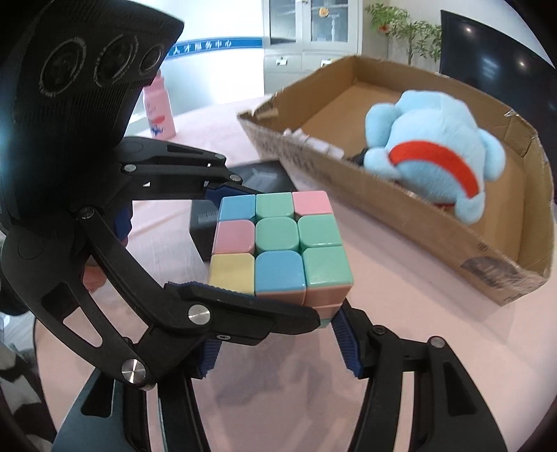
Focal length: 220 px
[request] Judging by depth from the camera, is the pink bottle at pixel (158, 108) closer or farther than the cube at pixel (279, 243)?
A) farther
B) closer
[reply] A
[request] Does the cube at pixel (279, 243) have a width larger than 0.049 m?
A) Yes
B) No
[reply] B
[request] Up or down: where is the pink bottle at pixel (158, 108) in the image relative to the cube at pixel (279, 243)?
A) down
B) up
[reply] B
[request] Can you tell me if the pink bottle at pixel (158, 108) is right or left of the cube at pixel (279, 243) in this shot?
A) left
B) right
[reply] A
